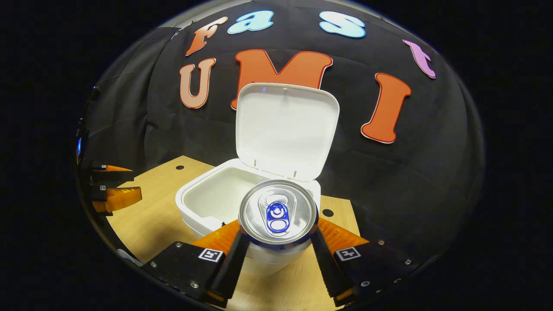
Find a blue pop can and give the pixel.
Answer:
(278,214)

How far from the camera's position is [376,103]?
343 mm

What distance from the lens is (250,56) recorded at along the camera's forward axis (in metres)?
0.364

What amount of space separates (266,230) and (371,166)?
53.9 centimetres

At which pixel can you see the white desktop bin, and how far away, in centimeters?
[203,203], 22.3 centimeters

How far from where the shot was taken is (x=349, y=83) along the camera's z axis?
1.122ft

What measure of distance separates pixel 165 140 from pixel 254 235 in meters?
0.978

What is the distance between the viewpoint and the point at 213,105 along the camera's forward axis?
0.521 meters

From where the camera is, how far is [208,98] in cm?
50.7

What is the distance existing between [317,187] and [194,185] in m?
0.226

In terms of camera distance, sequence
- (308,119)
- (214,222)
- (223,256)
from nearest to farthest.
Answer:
(223,256)
(214,222)
(308,119)

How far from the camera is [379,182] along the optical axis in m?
0.488

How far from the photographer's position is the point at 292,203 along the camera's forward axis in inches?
4.44

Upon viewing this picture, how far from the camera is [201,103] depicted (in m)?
0.530

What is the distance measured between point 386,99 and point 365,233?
2.569 feet

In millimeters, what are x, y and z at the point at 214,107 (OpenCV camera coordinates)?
(-274, -257, 523)

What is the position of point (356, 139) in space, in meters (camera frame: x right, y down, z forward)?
(0.285, -0.081, 0.439)

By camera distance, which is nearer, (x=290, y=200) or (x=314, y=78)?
(x=290, y=200)

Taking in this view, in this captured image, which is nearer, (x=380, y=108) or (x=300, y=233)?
(x=300, y=233)

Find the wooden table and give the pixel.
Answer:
[151, 224]
